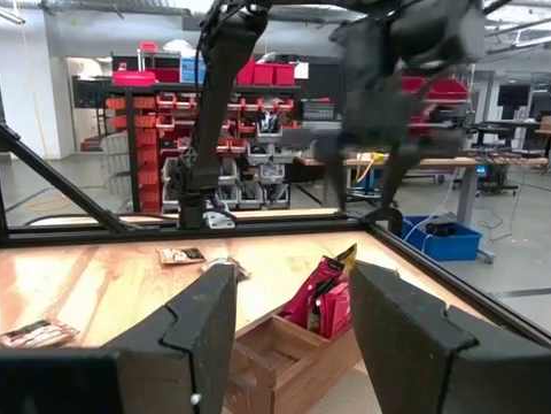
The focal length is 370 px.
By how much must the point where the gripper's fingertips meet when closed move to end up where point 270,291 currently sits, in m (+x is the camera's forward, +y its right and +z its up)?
(0.436, -0.013, -0.105)

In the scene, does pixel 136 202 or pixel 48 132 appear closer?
pixel 136 202

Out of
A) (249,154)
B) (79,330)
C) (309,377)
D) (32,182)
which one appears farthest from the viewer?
(32,182)

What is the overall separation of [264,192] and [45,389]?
2.15 meters

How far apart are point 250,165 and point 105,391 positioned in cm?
214.7

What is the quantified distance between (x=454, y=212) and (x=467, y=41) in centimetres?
337.8

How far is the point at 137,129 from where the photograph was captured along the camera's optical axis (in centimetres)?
237.7

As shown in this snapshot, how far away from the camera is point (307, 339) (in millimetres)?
355

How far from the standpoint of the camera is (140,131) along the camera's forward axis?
238.4 centimetres

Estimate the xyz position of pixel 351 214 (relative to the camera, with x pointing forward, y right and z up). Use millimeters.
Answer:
(867, 174, -17)

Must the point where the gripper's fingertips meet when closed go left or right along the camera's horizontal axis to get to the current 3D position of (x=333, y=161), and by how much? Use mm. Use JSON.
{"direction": "right", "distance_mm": 55}

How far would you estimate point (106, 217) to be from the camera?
686 millimetres

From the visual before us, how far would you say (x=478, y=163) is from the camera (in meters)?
2.65

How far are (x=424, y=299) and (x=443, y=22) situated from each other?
32.4 centimetres

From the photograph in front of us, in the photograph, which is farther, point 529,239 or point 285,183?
point 529,239

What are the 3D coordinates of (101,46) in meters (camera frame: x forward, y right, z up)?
(4.080, -1.974, 1.815)

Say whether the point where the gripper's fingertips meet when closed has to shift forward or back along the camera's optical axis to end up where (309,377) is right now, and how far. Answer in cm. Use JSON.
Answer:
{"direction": "forward", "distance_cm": 21.5}

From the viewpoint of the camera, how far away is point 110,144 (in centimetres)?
258.6

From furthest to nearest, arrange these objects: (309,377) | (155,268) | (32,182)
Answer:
(32,182) → (155,268) → (309,377)

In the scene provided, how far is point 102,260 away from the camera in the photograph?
623mm

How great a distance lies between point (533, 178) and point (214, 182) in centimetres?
642.1

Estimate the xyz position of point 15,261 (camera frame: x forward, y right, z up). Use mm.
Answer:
(604, -444, -93)

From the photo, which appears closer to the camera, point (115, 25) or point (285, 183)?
point (285, 183)

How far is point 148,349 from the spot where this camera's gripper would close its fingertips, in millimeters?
59

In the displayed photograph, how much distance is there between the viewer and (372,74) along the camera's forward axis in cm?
37.2

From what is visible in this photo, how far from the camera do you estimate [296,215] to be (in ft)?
2.83

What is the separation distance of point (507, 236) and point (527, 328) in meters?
3.60
